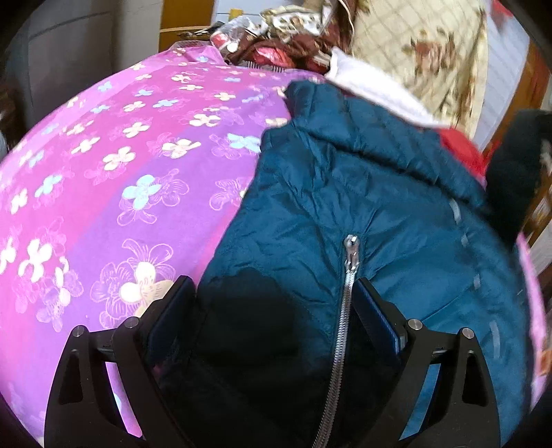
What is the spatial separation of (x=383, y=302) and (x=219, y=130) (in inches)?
9.23

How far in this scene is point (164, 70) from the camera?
1.170 ft

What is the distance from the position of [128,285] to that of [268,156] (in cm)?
13.0

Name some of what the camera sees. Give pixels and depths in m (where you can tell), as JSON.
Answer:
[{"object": "red garment", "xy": [462, 152]}, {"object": "grey cabinet", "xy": [69, 45]}, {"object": "silver zipper", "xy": [350, 262], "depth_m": 0.126}, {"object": "cream floral pillow", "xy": [424, 52]}, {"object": "dark teal quilted jacket", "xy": [345, 207], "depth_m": 0.150}, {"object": "white cloth", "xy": [376, 93], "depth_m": 0.470}]

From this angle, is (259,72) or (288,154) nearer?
(288,154)

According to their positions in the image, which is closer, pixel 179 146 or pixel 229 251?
pixel 229 251

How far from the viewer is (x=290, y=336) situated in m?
0.093

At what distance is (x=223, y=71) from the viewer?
0.435 metres

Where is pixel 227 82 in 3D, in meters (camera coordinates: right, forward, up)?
(-0.095, 0.365, 0.298)

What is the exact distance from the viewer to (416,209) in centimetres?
16.4

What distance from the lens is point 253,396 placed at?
7.4 cm

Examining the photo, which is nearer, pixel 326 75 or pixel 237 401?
pixel 237 401

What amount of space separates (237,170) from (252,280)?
0.114 meters

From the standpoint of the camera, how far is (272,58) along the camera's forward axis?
1.845 ft

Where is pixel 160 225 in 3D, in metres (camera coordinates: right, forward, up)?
(-0.080, 0.136, 0.000)

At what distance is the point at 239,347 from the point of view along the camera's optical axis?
0.286ft

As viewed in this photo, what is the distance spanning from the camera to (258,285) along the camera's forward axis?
0.348ft

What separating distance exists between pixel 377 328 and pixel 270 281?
5.9 centimetres
